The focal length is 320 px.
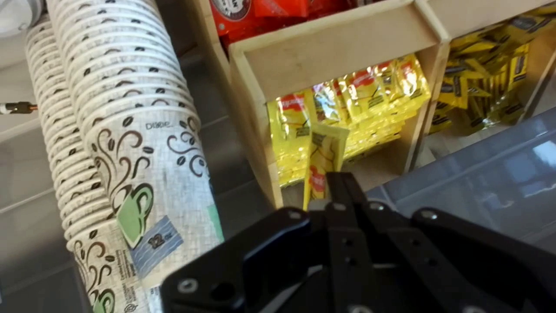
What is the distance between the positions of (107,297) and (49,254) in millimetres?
269

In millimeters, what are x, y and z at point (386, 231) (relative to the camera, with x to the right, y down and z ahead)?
(35, 24, 104)

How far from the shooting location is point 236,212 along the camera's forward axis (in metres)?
0.429

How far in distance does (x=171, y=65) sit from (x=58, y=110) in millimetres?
122

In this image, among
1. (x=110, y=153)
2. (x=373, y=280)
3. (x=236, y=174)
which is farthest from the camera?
(x=236, y=174)

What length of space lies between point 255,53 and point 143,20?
0.105m

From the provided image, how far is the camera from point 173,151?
22.3 cm

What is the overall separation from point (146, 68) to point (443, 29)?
0.234m

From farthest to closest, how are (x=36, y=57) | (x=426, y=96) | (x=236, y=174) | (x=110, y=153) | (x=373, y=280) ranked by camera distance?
1. (x=236, y=174)
2. (x=36, y=57)
3. (x=426, y=96)
4. (x=110, y=153)
5. (x=373, y=280)

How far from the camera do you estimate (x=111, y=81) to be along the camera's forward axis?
226 mm

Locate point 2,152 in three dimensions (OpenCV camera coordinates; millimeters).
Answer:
(-397, -7, 456)

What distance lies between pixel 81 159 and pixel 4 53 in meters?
0.318

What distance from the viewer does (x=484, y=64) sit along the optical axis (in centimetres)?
29.3

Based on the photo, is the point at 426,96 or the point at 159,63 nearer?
the point at 159,63

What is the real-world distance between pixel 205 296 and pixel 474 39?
285 millimetres

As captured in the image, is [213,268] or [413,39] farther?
[413,39]

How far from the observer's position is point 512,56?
34.2 centimetres

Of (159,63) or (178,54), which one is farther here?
(178,54)

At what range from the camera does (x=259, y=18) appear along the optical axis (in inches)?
11.66

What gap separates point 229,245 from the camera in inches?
4.00

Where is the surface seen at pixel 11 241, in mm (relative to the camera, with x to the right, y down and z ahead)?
(-363, 112, 430)

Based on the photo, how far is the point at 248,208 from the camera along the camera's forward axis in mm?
430

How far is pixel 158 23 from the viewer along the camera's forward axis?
0.910 feet
